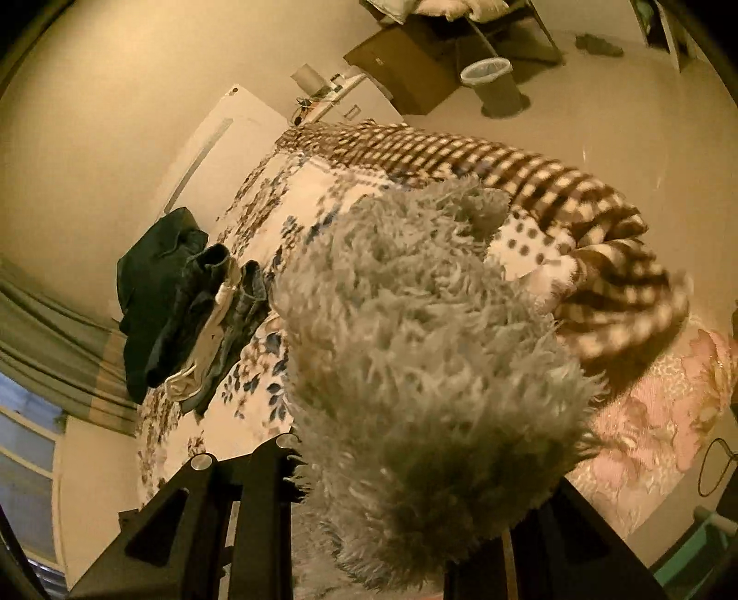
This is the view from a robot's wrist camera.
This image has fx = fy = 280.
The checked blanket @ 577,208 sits 5.2 inches from the camera.
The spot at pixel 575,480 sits 3.6 inches from the camera.
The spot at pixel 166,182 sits 46.2 inches from the camera.
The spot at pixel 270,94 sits 47.4 inches from the camera.
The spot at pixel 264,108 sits 47.0 inches from the camera.
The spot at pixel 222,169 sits 49.6 inches from the camera.
